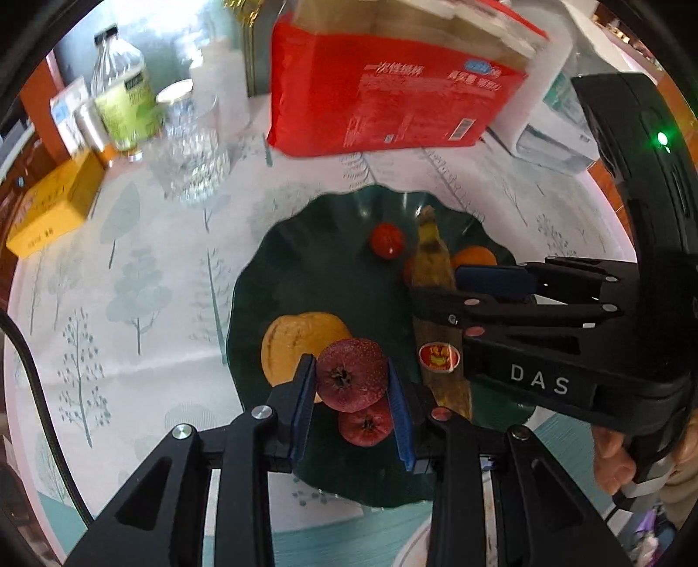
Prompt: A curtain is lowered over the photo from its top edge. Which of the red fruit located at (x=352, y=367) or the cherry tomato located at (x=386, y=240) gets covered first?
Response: the cherry tomato

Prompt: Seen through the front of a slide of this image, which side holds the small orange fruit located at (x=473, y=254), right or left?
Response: right

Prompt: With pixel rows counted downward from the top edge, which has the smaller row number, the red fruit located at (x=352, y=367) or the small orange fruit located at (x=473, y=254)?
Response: the small orange fruit

